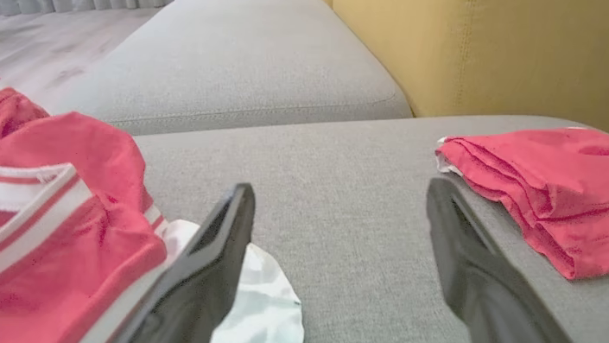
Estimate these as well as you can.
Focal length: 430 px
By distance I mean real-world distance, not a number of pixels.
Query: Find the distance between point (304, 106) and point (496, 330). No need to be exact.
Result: around 570 mm
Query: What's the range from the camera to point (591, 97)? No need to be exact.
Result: around 593 mm
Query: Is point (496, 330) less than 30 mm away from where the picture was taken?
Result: no
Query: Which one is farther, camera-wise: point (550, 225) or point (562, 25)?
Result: point (562, 25)
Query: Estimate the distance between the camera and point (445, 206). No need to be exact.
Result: around 93 mm
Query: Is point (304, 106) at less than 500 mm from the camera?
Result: no
